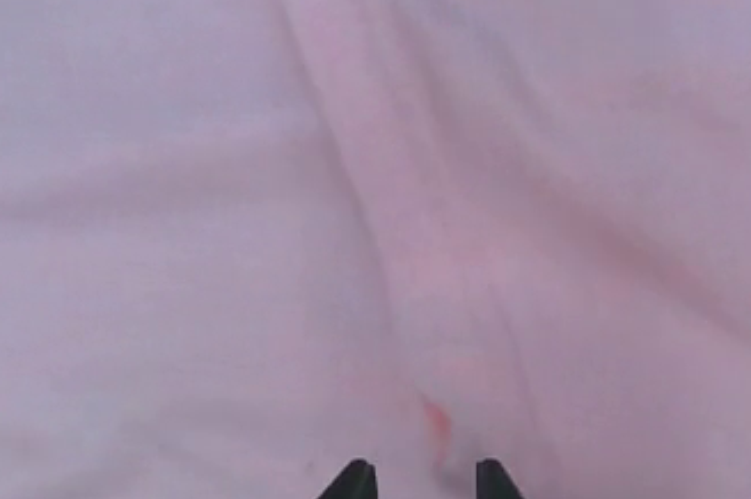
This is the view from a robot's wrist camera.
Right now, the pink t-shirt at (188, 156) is 5 in from the gripper tips.
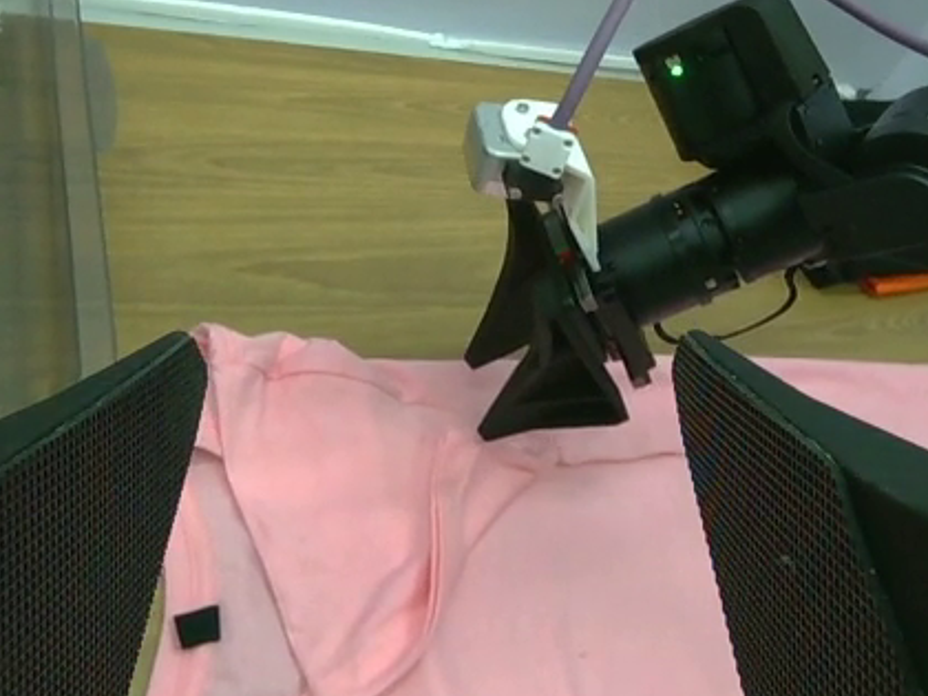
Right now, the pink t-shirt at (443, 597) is 13 in from the gripper tips.
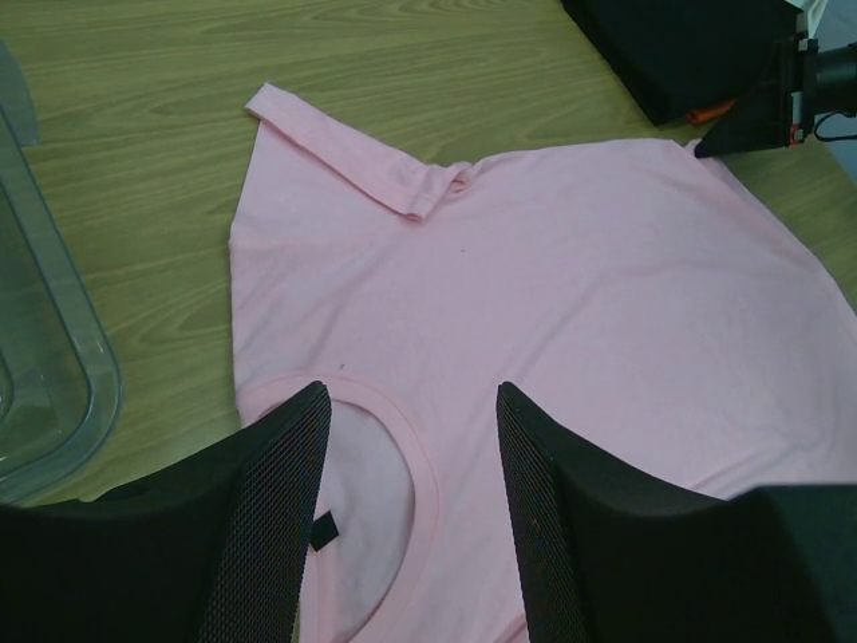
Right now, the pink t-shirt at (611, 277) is 15 in from the gripper tips.
